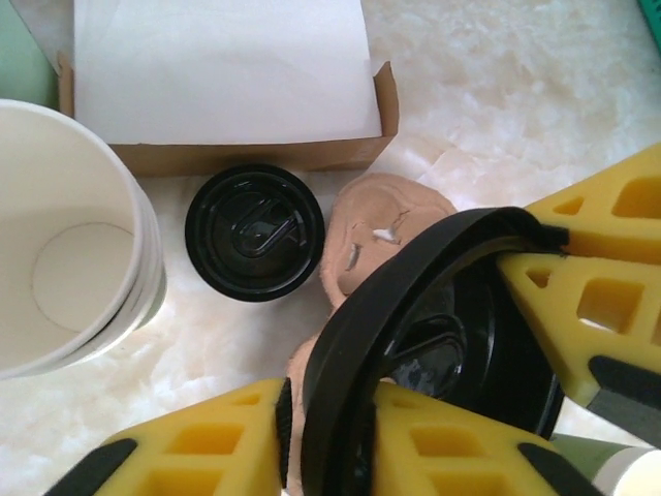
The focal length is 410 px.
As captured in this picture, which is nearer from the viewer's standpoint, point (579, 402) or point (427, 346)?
point (579, 402)

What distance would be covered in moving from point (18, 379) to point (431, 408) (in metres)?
0.275

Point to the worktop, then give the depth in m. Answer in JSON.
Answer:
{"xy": [496, 93], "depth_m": 0.377}

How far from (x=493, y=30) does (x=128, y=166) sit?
1.170 feet

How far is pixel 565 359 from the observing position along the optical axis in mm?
80

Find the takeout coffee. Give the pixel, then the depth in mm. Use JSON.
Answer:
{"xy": [253, 233], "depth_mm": 277}

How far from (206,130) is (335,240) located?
0.110 metres

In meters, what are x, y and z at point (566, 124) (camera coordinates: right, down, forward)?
(0.236, -0.123, 0.390)

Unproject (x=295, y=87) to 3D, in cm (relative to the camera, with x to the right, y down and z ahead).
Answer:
(-1.9, -11.5, 28.4)

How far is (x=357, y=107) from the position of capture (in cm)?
29.1

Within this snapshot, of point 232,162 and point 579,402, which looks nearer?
point 579,402

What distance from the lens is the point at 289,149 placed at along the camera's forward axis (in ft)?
0.878

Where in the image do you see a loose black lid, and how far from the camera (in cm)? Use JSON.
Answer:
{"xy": [444, 352], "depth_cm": 12.2}

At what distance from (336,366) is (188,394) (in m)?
0.229

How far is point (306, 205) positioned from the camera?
0.270 meters

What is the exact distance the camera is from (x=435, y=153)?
1.145 feet

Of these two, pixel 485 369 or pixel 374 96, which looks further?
pixel 374 96

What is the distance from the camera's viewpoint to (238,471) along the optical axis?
0.187 feet

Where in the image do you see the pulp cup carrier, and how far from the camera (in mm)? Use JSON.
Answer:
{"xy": [362, 233], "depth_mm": 317}

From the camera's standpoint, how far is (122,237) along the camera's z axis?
232mm

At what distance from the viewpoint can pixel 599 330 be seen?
0.253 ft
